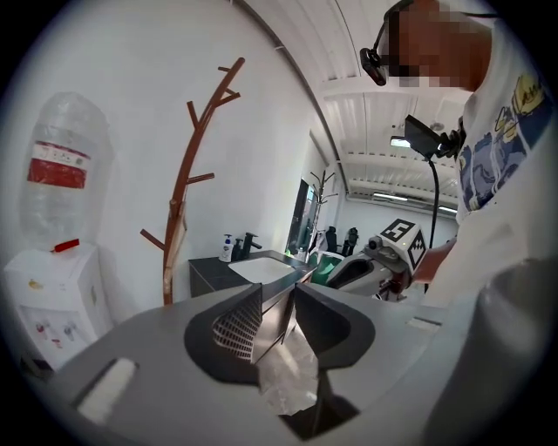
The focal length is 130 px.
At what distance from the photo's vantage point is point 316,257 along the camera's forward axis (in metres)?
2.126

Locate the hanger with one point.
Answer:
[178,233]

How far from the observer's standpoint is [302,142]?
4.634ft

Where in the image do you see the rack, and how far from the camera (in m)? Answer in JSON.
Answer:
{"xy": [184, 169], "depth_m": 0.327}

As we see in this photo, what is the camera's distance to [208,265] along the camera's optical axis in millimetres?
662

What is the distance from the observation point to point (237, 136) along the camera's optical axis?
739 millimetres

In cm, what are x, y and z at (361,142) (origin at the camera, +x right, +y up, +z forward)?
(165.2, 157.5, 213.4)

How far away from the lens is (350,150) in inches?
99.37

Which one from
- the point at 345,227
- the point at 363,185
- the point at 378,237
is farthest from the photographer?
the point at 345,227

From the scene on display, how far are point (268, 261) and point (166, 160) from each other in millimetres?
882

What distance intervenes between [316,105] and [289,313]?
2420 millimetres

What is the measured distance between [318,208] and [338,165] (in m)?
2.309

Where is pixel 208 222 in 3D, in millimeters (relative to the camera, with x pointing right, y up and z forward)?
(-408, -7, 720)

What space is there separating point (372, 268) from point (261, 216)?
3.147 feet

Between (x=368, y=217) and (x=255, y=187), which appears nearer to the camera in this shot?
(x=255, y=187)

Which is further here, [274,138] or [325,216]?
[325,216]

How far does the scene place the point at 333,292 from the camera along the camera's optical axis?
0.075 metres

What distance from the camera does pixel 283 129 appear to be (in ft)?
3.574

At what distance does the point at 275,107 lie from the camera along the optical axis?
92.6 centimetres
